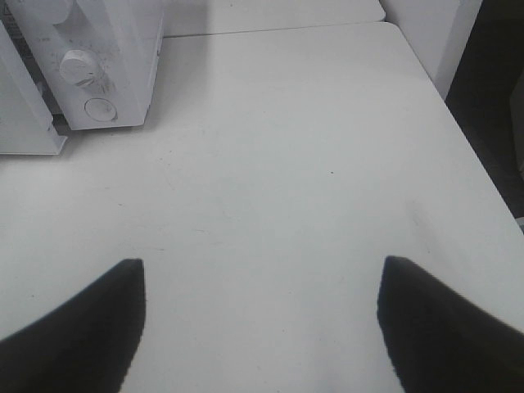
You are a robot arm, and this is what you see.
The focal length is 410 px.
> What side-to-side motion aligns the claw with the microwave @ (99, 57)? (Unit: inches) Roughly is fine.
7 inches left
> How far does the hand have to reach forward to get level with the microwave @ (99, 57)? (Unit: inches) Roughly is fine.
15 inches
